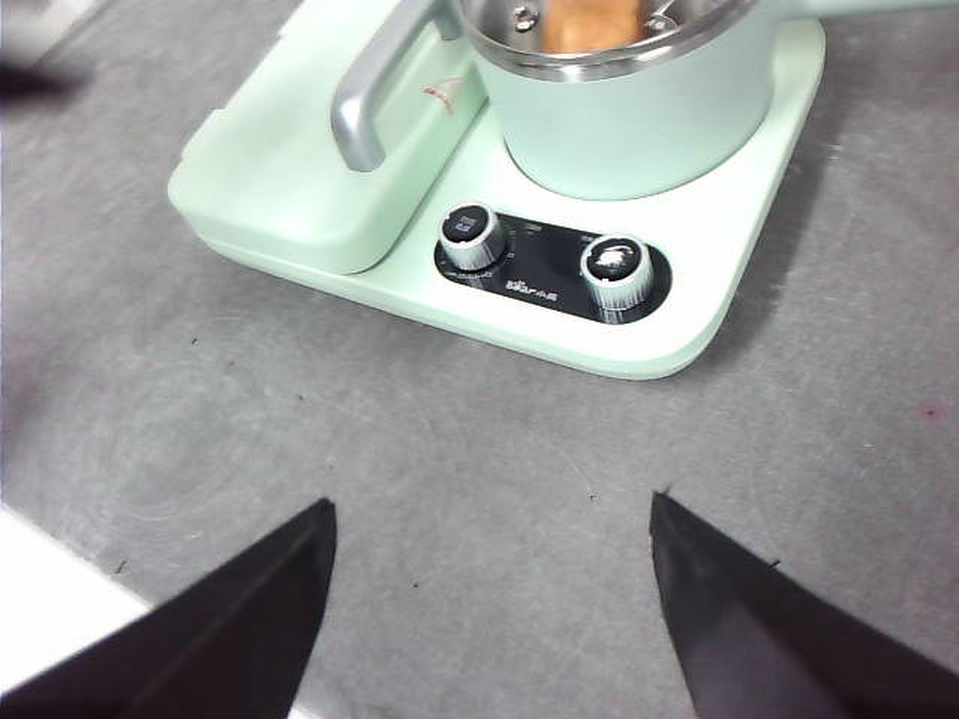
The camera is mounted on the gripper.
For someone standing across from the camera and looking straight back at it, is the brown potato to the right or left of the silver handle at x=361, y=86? Left
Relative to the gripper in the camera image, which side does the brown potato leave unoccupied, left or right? Left
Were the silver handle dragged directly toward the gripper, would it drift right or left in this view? Right
